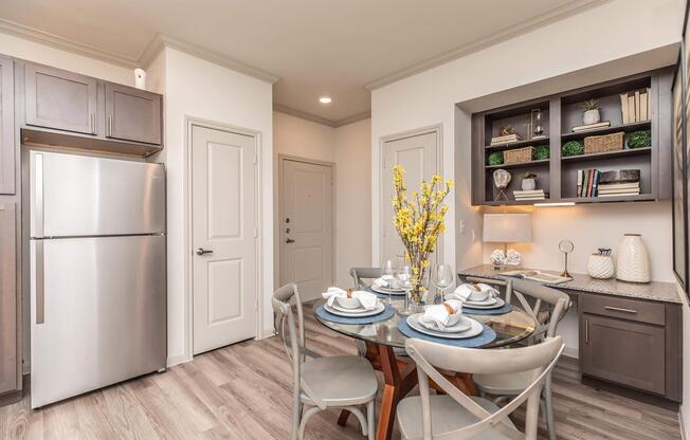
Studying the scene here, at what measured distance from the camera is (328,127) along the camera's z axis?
5242 mm

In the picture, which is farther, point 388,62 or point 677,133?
point 388,62

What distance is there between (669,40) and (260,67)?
10.6 feet

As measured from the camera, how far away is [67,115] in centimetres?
248

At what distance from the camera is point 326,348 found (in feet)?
10.5

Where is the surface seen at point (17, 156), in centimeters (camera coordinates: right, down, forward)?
(-226, -44, 230)

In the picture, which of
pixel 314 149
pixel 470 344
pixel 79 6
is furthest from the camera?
pixel 314 149

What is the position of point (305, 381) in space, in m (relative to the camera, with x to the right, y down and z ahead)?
(-0.20, 0.82, 1.68)

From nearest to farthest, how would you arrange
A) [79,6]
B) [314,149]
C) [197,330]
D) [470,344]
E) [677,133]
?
[470,344] → [677,133] → [79,6] → [197,330] → [314,149]

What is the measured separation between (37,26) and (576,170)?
15.3 ft

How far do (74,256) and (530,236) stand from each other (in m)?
3.64

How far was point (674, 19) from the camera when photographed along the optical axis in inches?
83.4

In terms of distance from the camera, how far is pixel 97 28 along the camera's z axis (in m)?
2.70

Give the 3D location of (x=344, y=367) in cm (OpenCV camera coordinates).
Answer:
(0, 81, 183)

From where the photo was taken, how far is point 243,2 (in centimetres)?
243

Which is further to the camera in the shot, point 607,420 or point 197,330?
point 197,330

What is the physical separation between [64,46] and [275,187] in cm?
249

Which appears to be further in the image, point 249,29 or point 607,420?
point 249,29

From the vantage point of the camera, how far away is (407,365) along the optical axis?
196 centimetres

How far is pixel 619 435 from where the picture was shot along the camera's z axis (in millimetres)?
1936

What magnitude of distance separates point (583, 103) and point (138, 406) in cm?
422

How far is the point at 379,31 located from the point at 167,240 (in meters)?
2.55

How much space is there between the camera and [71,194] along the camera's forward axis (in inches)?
91.5
